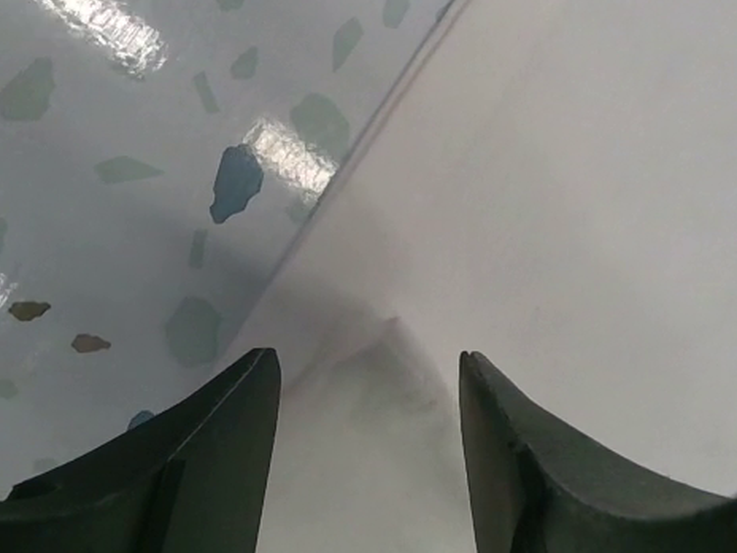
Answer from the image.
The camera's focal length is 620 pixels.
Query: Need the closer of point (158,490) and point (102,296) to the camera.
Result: Point (158,490)
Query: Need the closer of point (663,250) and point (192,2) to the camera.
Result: Point (192,2)
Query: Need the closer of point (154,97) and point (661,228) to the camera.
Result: Point (154,97)
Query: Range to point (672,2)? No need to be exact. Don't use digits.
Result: Two hundred millimetres
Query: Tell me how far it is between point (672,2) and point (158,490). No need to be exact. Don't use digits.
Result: Two hundred fourteen millimetres
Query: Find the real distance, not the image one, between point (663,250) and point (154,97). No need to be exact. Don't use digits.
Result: One hundred seventy-four millimetres
